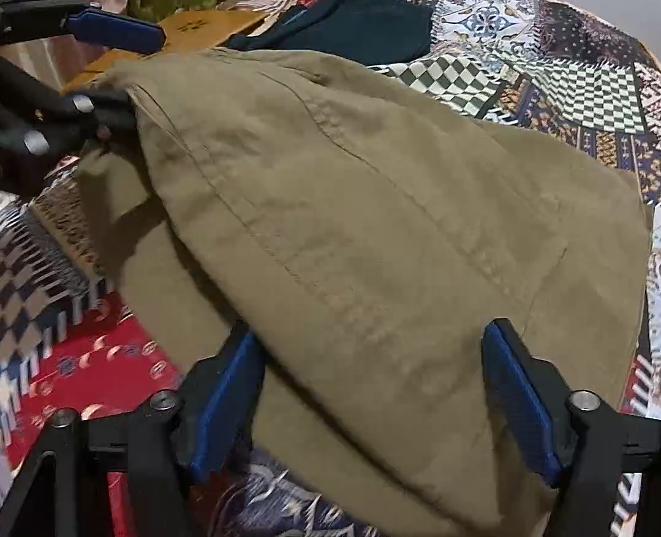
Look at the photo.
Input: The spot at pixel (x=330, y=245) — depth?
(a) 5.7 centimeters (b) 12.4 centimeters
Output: b
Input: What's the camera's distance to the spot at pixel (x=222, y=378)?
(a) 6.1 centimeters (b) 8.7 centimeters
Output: b
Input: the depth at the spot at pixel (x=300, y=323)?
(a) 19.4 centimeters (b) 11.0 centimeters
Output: b
